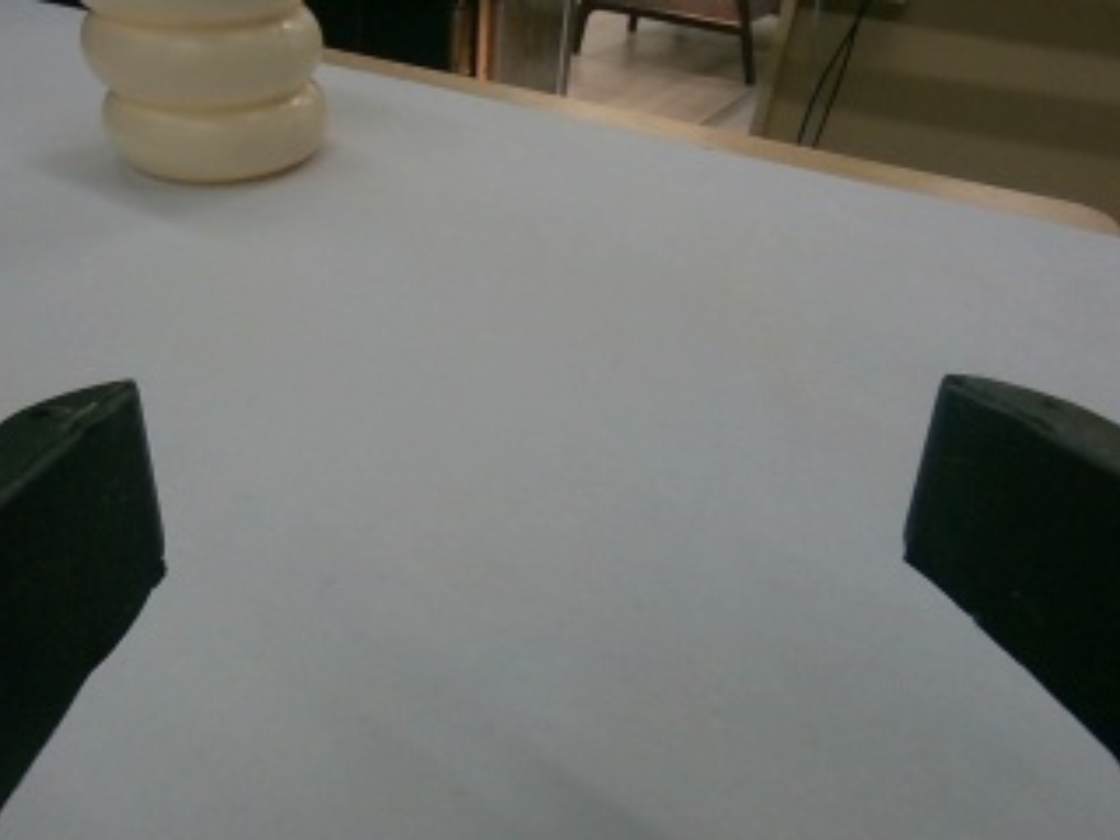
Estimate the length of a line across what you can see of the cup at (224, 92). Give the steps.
Real size ≈ 9.3 cm
Opposite edges: (106, 92), (320, 92)
Apparent size = 320 − 106 = 214 px
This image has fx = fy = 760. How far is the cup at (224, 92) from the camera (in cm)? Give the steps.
Depth = focal length × real size ÷ apparent size = 760 × 9.3 ÷ 214 = 33.0 cm
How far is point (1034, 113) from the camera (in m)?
1.183
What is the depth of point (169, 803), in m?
0.131
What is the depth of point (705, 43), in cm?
356.9
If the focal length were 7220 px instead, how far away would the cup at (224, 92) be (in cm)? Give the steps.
Depth = focal length × real size ÷ apparent size = 7220 × 9.3 ÷ 214 = 313.8 cm
